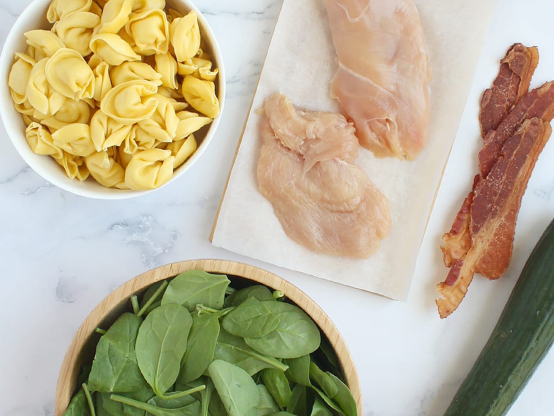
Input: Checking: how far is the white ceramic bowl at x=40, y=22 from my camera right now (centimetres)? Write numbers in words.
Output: Sixty centimetres
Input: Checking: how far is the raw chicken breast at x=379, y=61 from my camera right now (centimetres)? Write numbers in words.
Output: Sixty-five centimetres
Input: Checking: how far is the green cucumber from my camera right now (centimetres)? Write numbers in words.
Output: Sixty-three centimetres
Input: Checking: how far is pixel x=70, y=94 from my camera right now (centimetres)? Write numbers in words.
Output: Fifty-six centimetres
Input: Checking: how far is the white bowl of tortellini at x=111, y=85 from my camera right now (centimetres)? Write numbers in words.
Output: Fifty-eight centimetres
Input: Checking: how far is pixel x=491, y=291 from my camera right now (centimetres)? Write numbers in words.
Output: Sixty-seven centimetres
